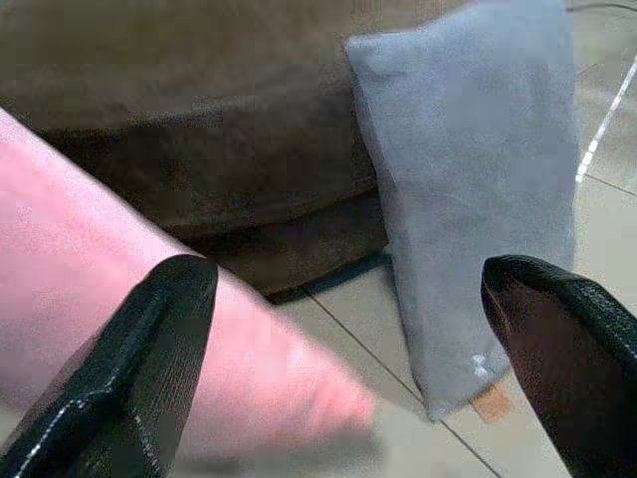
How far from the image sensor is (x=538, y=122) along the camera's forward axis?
0.321 m

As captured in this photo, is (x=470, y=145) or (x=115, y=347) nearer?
(x=115, y=347)

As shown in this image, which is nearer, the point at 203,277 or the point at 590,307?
the point at 590,307

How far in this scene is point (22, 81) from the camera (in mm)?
308

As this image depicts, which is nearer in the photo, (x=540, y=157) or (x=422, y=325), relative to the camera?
(x=540, y=157)

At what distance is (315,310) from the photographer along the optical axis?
0.550 m

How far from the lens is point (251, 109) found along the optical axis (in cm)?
33.8

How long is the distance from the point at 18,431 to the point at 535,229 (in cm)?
39.8

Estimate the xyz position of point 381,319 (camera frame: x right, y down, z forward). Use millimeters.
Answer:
(86, 111, 537)

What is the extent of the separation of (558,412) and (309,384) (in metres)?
0.198

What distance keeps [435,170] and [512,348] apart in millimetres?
249

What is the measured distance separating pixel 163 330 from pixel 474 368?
421mm

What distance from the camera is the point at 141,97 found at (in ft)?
1.037

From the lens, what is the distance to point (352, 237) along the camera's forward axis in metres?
0.529

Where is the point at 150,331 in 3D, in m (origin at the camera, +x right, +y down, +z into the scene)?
(-0.027, 0.015, 0.065)

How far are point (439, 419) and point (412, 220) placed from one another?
25.1 cm

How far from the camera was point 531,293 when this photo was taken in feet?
0.262

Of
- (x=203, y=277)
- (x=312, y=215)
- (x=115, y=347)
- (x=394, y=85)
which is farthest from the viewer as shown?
(x=312, y=215)

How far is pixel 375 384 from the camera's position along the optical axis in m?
0.480

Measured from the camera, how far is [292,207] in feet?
1.405

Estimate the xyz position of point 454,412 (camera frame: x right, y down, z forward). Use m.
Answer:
(0.157, 0.203, 0.461)

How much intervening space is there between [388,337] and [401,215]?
223 millimetres

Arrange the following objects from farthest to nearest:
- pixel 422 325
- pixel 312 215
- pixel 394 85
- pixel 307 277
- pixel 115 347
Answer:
pixel 307 277 → pixel 312 215 → pixel 422 325 → pixel 394 85 → pixel 115 347
